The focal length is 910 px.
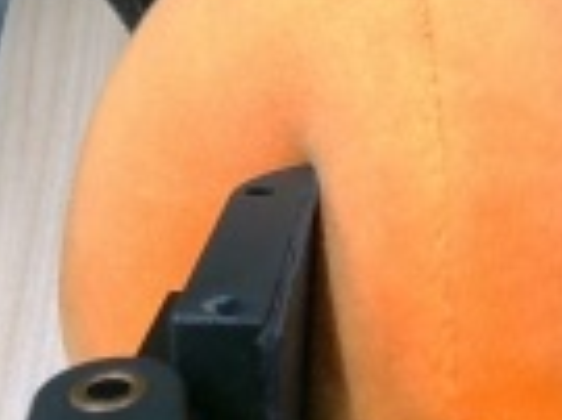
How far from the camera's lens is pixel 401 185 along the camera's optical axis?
8.6 cm

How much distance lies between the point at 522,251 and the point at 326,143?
23 millimetres

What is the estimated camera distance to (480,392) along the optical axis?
0.258 ft

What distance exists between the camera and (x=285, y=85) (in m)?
0.10

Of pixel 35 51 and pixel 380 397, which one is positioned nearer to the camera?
pixel 380 397

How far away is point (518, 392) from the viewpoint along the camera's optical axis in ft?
0.26

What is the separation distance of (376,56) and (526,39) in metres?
0.02

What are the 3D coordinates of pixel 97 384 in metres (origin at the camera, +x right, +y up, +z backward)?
(-0.013, -0.013, -0.070)

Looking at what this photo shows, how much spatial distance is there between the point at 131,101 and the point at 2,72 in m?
0.18

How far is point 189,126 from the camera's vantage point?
10.9 centimetres

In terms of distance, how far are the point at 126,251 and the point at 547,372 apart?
5.5 centimetres

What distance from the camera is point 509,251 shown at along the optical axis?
8.3 centimetres

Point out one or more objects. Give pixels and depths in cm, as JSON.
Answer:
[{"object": "orange plush toy", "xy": [447, 193], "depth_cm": 8.5}]

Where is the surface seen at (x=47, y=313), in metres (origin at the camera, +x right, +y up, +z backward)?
(-0.054, -0.024, -0.222)

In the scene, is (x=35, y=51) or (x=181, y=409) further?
(x=35, y=51)

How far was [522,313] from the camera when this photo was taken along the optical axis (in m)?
0.08

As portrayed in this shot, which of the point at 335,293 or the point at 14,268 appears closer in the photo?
the point at 335,293

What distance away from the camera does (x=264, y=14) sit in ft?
0.35
